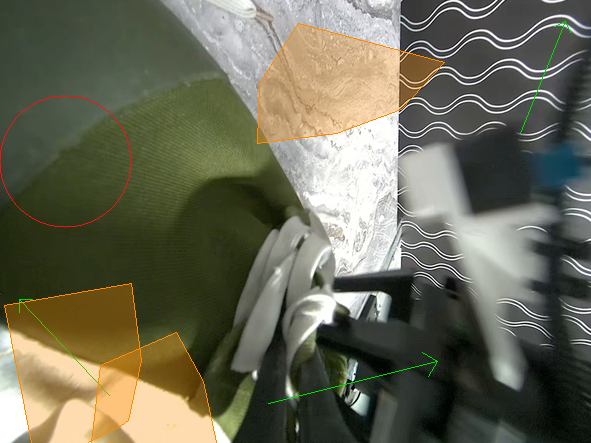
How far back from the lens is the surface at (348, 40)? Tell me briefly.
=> Maybe 23.6 cm.
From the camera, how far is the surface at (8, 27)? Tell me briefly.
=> Maybe 5.6 cm.
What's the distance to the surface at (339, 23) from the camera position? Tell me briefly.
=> Somewhere near 21.8 cm.
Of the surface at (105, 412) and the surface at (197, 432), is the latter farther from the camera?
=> Yes
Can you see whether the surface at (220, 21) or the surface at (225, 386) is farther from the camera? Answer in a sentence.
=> It's the surface at (220, 21).
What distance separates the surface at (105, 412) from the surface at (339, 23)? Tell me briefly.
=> Best guess: 28.9 cm.
